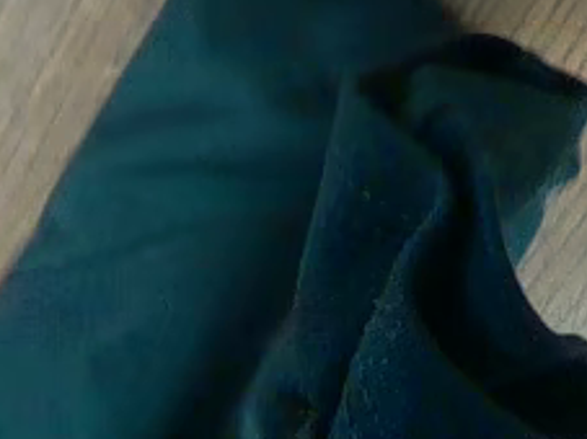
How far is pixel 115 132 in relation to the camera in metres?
0.261

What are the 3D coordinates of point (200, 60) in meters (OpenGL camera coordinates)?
(-0.027, 0.046, -0.243)

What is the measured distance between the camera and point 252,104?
23.7 centimetres

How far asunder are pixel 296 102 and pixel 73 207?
0.281 feet

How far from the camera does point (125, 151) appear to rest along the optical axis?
0.260 meters

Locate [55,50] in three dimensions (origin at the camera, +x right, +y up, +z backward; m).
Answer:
(-0.075, 0.054, -0.269)

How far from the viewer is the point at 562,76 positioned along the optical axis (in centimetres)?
20.0

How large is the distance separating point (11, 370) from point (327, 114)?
142 millimetres

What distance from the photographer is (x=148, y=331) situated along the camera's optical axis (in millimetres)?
262

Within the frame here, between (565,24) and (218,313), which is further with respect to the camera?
(218,313)

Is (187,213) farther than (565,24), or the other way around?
(187,213)

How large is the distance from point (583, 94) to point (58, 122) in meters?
0.162

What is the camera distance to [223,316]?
251 millimetres

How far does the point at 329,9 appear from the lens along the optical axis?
22.3 centimetres

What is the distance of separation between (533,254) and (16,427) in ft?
0.599

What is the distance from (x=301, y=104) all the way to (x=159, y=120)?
0.158 feet

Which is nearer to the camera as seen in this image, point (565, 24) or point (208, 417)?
point (565, 24)

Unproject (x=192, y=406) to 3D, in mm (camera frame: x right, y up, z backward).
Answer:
(-30, -56, -261)

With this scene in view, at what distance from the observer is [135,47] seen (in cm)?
25.5

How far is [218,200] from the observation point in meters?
0.248

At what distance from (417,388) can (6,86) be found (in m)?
0.226
